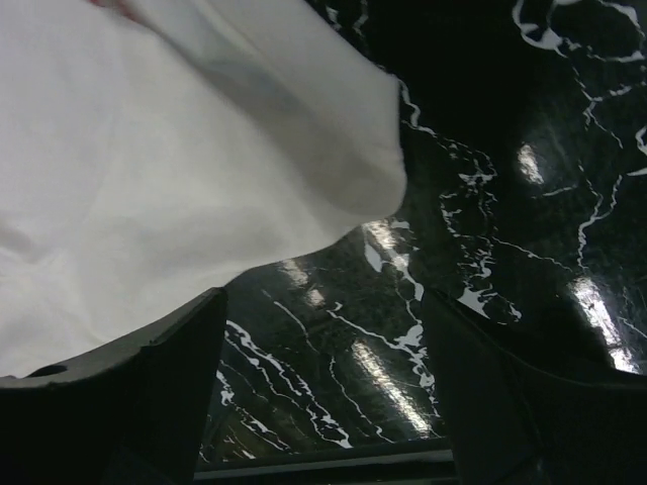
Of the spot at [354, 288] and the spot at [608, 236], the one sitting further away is the spot at [354, 288].
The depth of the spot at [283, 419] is 29.6 centimetres.
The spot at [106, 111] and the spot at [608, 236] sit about 22.2 centimetres from each other.
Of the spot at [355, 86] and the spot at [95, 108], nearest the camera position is the spot at [355, 86].
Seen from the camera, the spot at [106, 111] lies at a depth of 18.1 centimetres.
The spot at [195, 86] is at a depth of 16.2 centimetres.
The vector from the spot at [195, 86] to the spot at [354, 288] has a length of 11.9 centimetres.
